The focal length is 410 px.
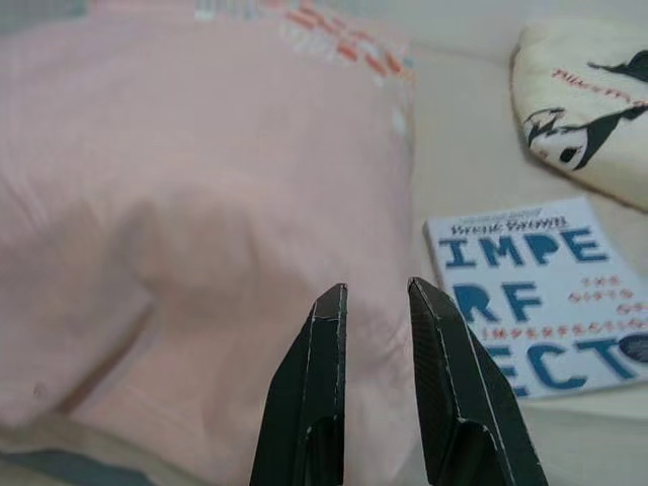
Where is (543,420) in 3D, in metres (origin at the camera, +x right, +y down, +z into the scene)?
(0.123, 0.104, 0.235)

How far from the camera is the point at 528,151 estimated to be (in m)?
0.530

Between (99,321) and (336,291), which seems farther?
(99,321)

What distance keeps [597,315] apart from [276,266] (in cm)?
21.8

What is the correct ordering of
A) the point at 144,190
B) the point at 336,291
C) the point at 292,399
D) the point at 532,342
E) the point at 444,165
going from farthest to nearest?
the point at 444,165, the point at 532,342, the point at 144,190, the point at 336,291, the point at 292,399

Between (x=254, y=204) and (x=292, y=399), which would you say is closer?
(x=292, y=399)

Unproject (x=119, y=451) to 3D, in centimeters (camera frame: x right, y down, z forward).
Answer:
(-14.4, 14.5, 28.0)

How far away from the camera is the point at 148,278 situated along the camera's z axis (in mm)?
218

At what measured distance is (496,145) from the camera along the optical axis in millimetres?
533

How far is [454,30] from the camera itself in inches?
32.44

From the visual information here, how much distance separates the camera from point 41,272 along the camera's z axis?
216 mm

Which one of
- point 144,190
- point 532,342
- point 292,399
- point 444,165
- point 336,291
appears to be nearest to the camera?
point 292,399

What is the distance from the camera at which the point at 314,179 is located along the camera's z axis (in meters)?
0.232

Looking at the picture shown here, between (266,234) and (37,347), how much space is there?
14.8cm

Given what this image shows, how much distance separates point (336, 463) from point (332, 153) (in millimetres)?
203

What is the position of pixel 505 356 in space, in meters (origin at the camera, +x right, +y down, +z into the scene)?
(0.109, 0.073, 0.254)

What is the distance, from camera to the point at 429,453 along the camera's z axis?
0.077m

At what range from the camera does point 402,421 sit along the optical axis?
0.208 metres

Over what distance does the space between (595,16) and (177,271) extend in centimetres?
90.7

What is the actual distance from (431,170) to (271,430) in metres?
0.430

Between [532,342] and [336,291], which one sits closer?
[336,291]

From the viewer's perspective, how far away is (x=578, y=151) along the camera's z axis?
458mm

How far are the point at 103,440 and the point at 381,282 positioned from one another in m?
0.215
